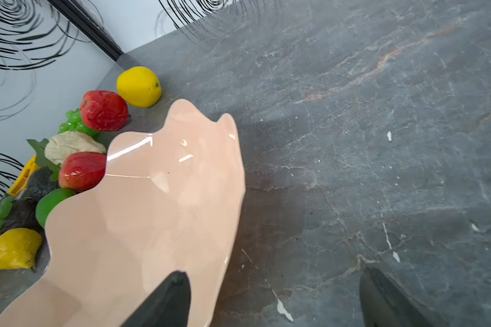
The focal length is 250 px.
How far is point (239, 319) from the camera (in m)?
0.185
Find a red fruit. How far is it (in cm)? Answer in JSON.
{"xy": [103, 107], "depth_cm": 43.6}
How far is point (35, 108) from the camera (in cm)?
65.0
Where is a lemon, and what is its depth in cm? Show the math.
Position in the image: (137, 82)
Endpoints: (121, 96), (157, 78)
Apparent size = √((157 - 121)² + (96 - 78)²) = 40 px
Real size ≈ 7.5 cm
Depth = focal length · real size / apparent size = 250 · 7.5 / 40 = 46.9 cm
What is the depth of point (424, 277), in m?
0.149
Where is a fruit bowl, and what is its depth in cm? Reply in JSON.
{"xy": [152, 223], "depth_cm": 27.3}
